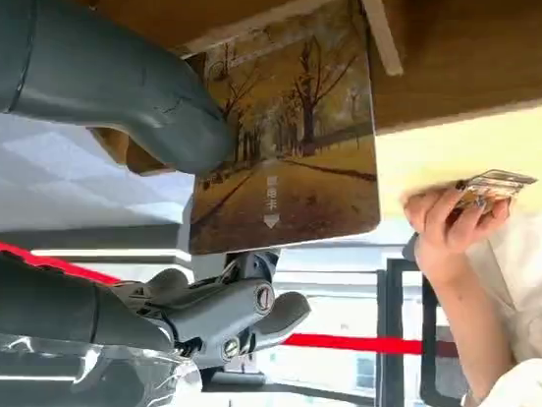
Estimate depth: the point at 496,335. Reply in plain English.
In camera coordinates, the point at 496,335 has a depth of 748 mm.
Distance from camera to the point at 435,357 minus distance to the point at 527,315: what is it? Reply in plain English.
Measured from the camera, the point at 435,357 sits behind the point at 527,315 by 250 mm.
Camera distance of the point at 454,227? Reply in plain English.
In this image, the depth of the point at 454,227 is roughly 475 mm.
Does the point at 108,248 or the point at 506,308 sit farther from the camera? Reply in plain English.
In terms of distance to the camera, between the point at 108,248 and the point at 506,308 the larger belongs to the point at 108,248.
Kindly provide the distance between the point at 496,335 and the point at 309,392. Reply in plain English.
Going straight from the point at 496,335 to the point at 309,392 covers 3038 mm.
please estimate depth for the point at 309,392
Reply in plain English.
Seen from the camera, the point at 309,392 lies at a depth of 3490 mm.
